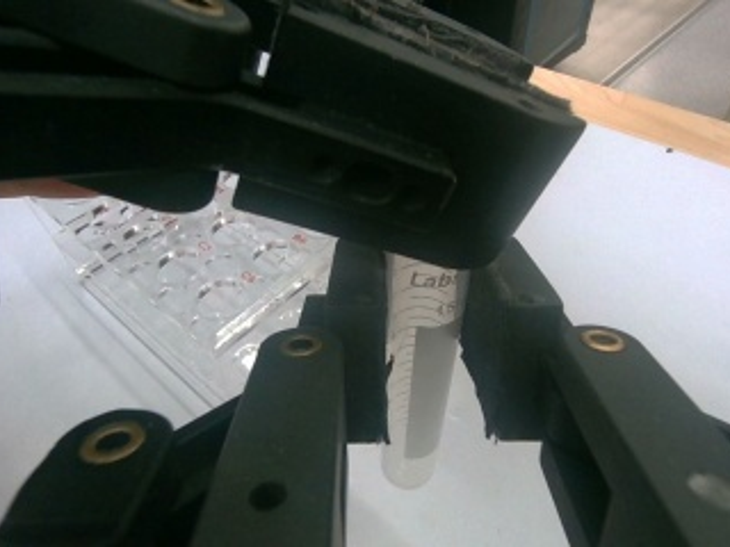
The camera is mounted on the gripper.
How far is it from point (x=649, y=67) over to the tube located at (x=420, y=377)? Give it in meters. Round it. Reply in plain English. Point (x=649, y=67) and the tube located at (x=420, y=377) sit about 2.23 meters from each other.
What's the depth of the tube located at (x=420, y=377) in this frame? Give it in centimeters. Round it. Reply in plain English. Relative to the camera, the tube located at (x=420, y=377) sits at a depth of 10 centimeters.
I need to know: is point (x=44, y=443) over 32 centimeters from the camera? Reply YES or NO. NO
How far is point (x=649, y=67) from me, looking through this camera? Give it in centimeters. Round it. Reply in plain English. Point (x=649, y=67) has a depth from the camera of 187 centimeters.
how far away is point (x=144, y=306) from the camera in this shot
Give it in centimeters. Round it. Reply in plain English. From the viewpoint of this photo, point (x=144, y=306) is 26 centimeters away.
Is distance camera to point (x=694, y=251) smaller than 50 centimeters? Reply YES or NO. YES
